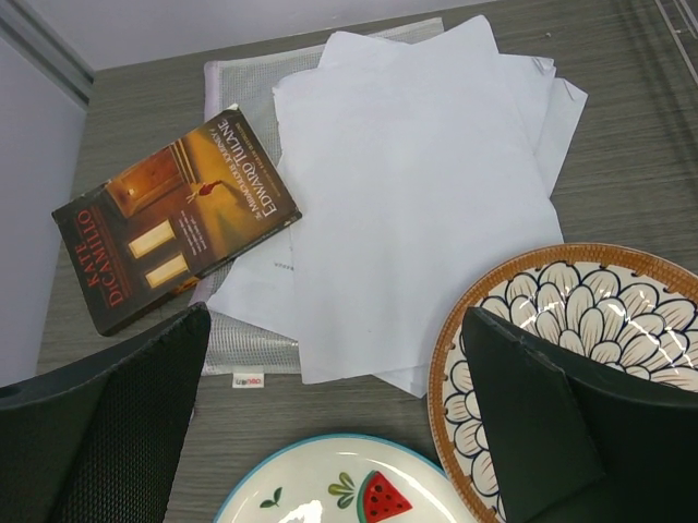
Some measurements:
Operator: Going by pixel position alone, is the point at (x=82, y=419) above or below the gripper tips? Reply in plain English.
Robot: In the image, the point at (x=82, y=419) is below the gripper tips.
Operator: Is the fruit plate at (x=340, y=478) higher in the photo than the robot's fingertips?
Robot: No.
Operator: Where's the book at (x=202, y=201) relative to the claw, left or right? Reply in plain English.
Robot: Relative to the end effector, the book at (x=202, y=201) falls on the left.
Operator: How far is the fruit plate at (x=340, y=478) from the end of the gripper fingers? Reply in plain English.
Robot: The straight-line distance between the gripper tips and the fruit plate at (x=340, y=478) is 0.190 m.
